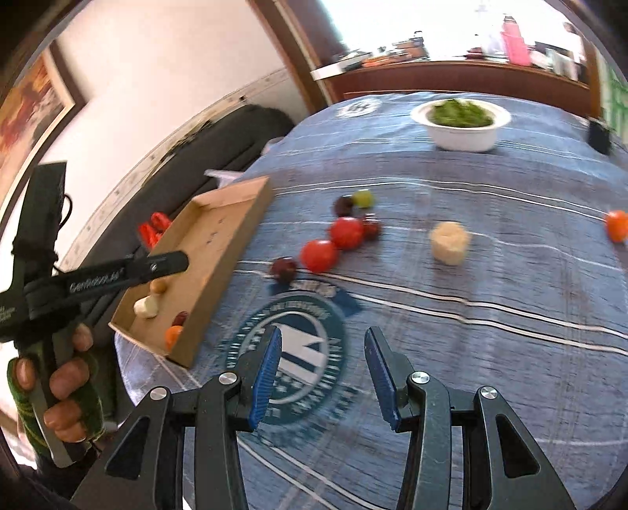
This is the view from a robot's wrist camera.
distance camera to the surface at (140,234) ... 95 centimeters
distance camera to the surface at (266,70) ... 119 centimeters
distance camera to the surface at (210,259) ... 33 centimeters
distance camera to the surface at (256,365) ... 9 centimeters
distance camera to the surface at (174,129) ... 107 centimeters
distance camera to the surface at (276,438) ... 15 centimeters
